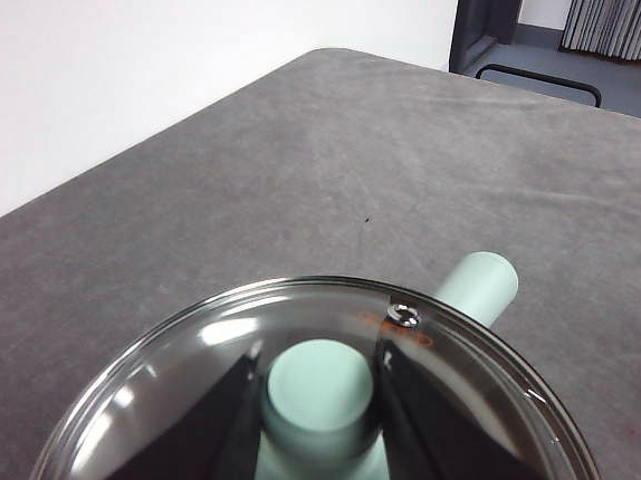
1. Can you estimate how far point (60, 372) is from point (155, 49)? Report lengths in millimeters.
371
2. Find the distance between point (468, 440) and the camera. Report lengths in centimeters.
7.9
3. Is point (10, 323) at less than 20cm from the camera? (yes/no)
No.
